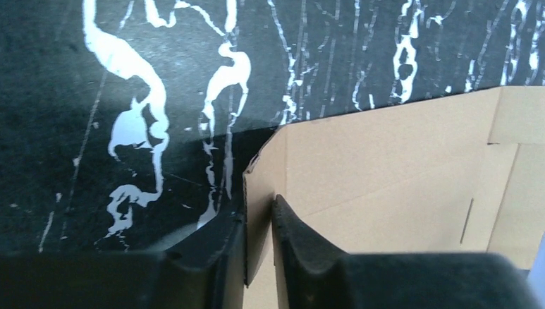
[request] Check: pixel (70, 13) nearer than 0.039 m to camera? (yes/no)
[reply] no
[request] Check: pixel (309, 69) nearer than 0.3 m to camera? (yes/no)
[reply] yes
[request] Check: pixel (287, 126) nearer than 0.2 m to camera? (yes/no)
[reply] yes
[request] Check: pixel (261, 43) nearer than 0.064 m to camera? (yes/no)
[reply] no
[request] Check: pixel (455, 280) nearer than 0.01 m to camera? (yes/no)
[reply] no
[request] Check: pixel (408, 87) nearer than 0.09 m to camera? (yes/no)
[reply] no
